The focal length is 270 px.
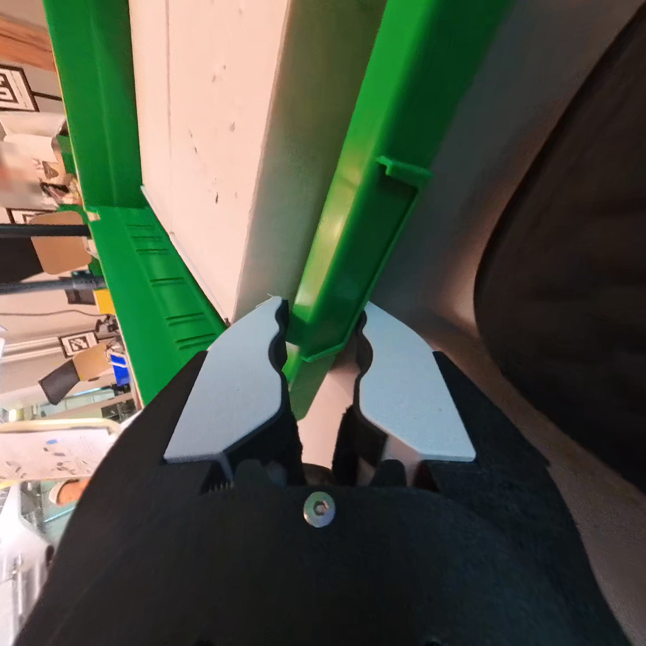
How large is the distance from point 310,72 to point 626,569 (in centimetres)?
18.5

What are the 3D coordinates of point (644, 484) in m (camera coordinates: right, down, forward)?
(0.080, 0.040, 0.067)

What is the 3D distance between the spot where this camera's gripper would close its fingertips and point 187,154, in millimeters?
120

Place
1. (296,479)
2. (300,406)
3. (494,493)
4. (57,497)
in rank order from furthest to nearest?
(57,497)
(300,406)
(296,479)
(494,493)

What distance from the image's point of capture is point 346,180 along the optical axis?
0.249 ft

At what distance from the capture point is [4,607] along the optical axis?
3973mm

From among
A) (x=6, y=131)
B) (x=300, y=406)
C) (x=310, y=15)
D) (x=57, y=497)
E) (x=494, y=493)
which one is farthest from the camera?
(x=57, y=497)

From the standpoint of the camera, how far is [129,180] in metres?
0.271

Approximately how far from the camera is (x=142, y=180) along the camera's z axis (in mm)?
271

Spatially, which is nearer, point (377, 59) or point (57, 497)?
point (377, 59)

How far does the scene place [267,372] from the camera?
0.277ft

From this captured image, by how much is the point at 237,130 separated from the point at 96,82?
22.0 centimetres

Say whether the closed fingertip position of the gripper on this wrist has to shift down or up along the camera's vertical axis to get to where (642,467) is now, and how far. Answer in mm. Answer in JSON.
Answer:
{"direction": "down", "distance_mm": 45}

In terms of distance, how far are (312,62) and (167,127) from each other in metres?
0.145

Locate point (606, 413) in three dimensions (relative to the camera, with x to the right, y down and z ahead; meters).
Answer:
(0.072, 0.023, 0.068)

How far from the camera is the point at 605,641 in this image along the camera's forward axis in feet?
0.127

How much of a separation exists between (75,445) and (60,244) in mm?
1324

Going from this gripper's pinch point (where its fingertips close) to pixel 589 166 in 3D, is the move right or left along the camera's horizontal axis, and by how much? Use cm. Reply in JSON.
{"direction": "right", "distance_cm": 6.3}

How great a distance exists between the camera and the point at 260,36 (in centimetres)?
8.4

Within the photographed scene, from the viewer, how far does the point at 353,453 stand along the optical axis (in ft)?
0.530

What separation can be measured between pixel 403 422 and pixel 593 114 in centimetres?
8.4

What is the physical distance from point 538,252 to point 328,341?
74 millimetres

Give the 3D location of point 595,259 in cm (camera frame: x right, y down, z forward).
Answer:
(6.6, -1.5, 6.5)

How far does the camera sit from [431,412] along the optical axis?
0.072 m

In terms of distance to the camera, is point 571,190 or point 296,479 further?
point 296,479

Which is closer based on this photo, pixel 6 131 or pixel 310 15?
pixel 310 15

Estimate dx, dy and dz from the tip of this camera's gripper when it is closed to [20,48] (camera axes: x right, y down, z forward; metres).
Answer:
(-1.713, -1.540, 1.389)
